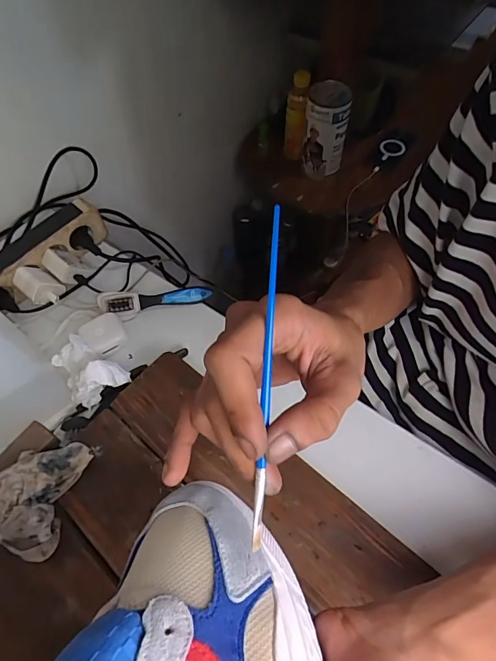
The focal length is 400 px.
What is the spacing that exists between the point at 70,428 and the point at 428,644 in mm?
382

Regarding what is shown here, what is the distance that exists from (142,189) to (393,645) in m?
0.932

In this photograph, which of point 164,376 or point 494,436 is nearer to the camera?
point 494,436

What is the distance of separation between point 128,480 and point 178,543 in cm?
18.9

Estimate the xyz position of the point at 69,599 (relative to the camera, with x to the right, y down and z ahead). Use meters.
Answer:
(-0.150, 0.227, 0.341)

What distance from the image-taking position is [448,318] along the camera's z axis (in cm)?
39.6

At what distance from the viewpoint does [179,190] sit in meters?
0.995

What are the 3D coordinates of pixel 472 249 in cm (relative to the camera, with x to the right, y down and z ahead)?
(18.0, -6.5, 32.6)

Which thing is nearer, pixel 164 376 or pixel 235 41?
pixel 164 376

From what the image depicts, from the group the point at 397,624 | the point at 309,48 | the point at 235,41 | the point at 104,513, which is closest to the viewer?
the point at 397,624

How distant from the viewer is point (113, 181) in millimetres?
868

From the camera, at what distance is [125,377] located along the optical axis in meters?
0.446

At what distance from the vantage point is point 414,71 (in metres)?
0.922

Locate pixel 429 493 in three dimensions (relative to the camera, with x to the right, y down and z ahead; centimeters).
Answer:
(18.5, 16.6, 41.2)

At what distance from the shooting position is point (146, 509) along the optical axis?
0.373m

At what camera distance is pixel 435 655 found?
0.191 meters

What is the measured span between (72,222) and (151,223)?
1.570 feet

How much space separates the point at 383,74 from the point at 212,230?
54.4 centimetres

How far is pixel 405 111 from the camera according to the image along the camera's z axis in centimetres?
97.7

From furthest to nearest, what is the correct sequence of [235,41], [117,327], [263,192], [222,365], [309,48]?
1. [263,192]
2. [309,48]
3. [235,41]
4. [117,327]
5. [222,365]

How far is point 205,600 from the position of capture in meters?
0.186

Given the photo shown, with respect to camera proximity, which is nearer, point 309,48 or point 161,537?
point 161,537

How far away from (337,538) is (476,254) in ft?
0.876
